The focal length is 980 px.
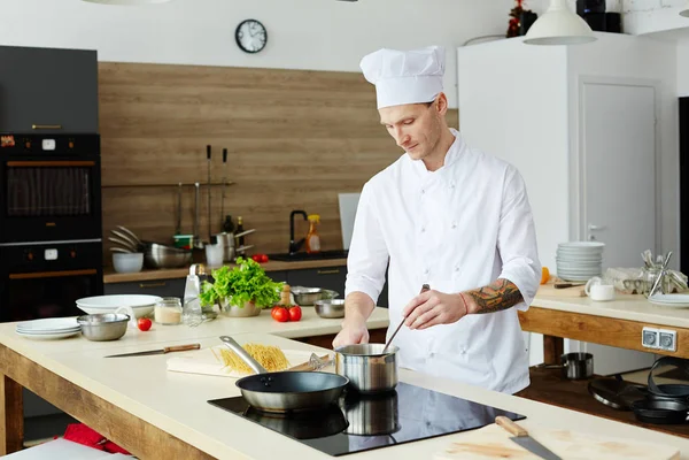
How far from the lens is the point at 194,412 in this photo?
96.9 inches

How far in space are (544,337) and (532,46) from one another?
2.88 m

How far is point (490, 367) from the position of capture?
3.15 m

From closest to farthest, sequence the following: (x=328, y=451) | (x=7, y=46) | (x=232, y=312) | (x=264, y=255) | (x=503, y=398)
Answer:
(x=328, y=451) < (x=503, y=398) < (x=232, y=312) < (x=7, y=46) < (x=264, y=255)

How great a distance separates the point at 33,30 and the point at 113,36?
21.2 inches

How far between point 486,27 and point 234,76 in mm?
2408

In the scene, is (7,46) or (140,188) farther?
(140,188)

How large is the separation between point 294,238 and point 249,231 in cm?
62

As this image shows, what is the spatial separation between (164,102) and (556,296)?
11.1 feet

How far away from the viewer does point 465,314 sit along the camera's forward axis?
9.30ft

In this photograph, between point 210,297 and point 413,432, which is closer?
point 413,432

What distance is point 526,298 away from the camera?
2.97 meters

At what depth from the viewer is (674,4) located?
7570 millimetres

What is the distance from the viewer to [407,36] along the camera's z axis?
8070 mm

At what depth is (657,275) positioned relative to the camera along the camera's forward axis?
190 inches

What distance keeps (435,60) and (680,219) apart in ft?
19.1

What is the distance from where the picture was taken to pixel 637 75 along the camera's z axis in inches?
312

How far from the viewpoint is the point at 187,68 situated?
7098mm

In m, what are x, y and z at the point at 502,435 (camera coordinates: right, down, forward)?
(0.33, 0.43, 2.04)

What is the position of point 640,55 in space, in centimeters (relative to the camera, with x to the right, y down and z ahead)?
(239, -141, 793)

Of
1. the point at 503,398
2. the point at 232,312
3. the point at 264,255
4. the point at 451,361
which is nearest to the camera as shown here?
the point at 503,398

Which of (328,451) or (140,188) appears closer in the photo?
(328,451)

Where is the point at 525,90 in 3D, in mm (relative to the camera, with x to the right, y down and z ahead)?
(1429, -1102, 7746)
